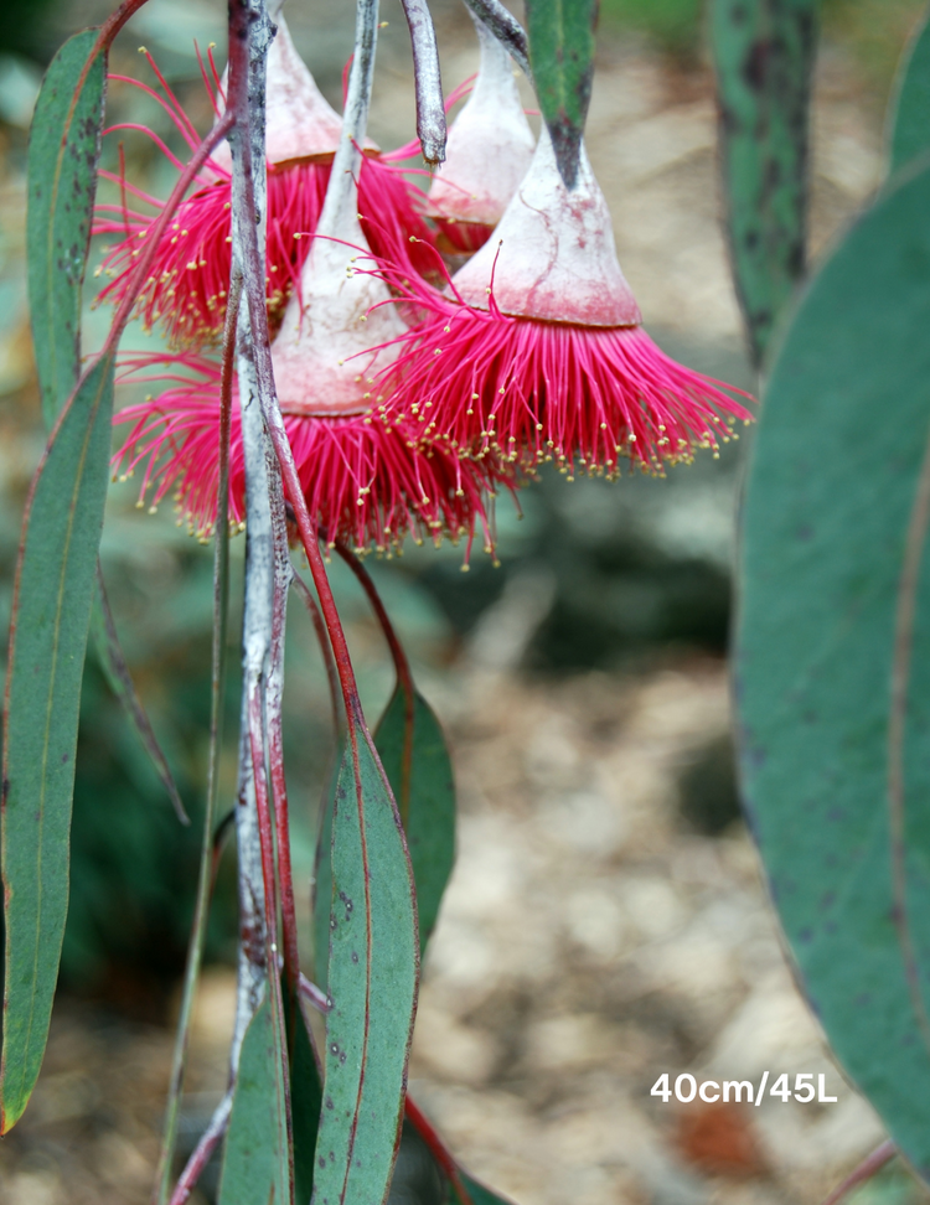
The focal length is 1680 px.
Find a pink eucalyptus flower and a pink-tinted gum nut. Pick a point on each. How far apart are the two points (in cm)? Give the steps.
Pink eucalyptus flower: pixel (318, 420), depth: about 22.3 cm
Pink-tinted gum nut: pixel (484, 144), depth: about 22.9 cm
Gap across the image: about 4.4 cm
Depth gap = 22.9 - 22.3 = 0.6 cm
Distance = sqrt(gap across the image^2 + depth gap^2) = sqrt(4.4^2 + 0.6^2) = 4.4 cm
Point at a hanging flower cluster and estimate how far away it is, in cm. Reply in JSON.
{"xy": [411, 329], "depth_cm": 22.3}
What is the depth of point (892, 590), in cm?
15.0
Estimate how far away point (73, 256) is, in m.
0.23
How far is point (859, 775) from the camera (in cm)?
15.2
